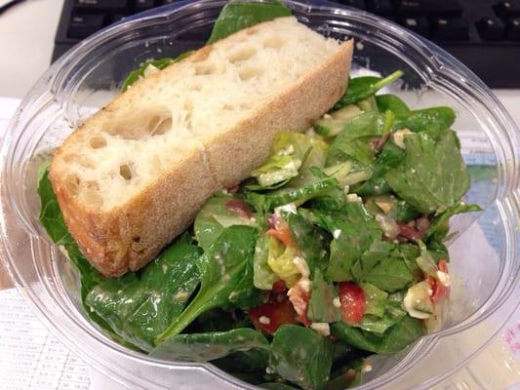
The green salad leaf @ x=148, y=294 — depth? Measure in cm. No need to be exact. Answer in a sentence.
The depth is 31 cm.
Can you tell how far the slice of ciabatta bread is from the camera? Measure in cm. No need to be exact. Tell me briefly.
Roughly 32 cm from the viewpoint.
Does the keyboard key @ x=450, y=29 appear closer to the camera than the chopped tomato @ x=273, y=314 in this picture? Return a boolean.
false
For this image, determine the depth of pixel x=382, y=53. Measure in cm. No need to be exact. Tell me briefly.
39 cm, roughly.
